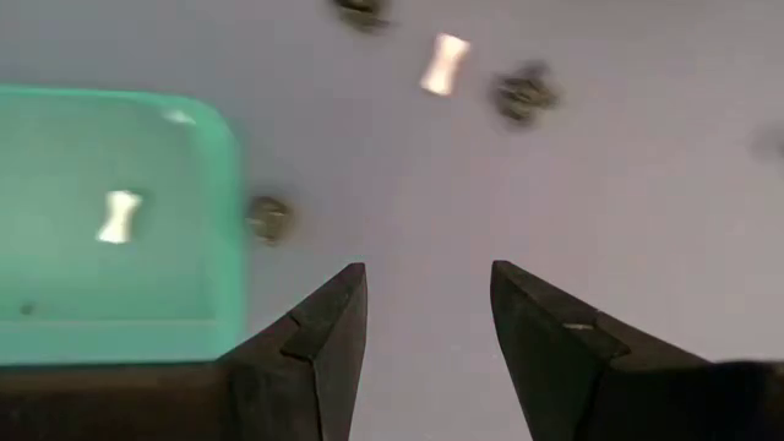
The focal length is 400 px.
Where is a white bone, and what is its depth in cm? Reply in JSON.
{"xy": [124, 201], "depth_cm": 17.8}
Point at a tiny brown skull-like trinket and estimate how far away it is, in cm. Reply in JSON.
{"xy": [523, 92], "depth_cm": 18.4}
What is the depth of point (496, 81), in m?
0.182
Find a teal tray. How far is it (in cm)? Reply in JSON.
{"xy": [131, 301], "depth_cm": 19.6}
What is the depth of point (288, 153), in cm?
18.1
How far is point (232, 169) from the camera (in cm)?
18.1
